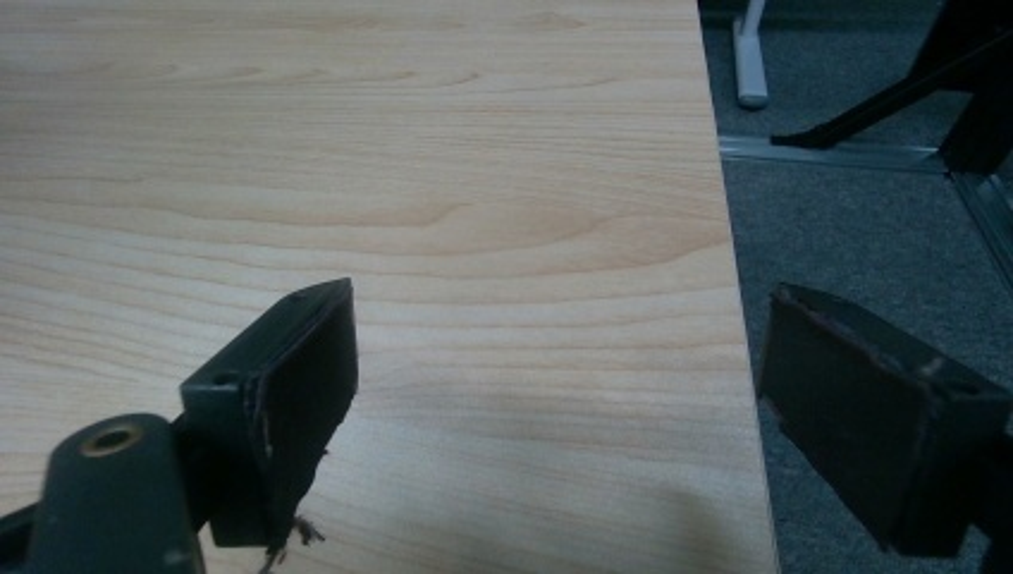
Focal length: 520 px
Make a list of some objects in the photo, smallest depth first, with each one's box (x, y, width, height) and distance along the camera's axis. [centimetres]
black metal chair leg: [772, 31, 241, 117], 106.8 cm
white metal table leg: [733, 0, 36, 110], 148.4 cm

